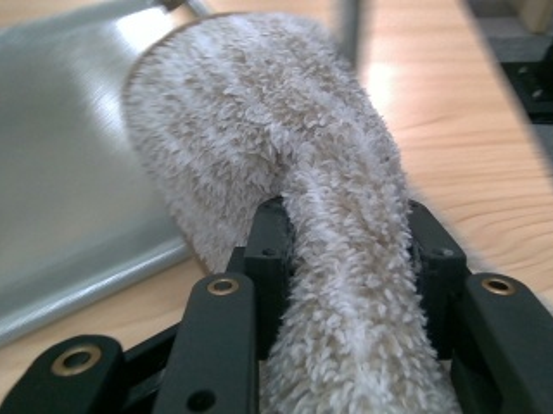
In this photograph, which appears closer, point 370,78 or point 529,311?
point 529,311

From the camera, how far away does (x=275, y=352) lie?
7.3 centimetres

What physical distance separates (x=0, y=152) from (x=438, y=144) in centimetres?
24.0

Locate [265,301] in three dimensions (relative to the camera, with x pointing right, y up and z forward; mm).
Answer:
(-2, -19, 75)

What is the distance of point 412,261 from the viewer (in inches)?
3.04

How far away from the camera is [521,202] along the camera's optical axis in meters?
0.16

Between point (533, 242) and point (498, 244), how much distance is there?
0.046ft

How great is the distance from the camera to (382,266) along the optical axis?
0.243 feet

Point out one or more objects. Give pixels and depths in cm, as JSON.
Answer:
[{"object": "bunched-up cloth", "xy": [289, 164], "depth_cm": 9.2}]

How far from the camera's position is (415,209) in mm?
92

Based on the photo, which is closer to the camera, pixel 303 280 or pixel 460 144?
pixel 303 280

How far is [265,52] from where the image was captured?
0.324 feet

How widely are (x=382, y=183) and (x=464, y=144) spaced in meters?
0.12

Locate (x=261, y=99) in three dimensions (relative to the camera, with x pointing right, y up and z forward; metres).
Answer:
(-0.003, 0.027, 0.094)

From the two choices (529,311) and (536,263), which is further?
(536,263)

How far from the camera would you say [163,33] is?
0.29 meters

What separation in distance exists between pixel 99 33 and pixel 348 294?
0.32m

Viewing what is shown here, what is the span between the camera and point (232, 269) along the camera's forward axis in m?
0.08
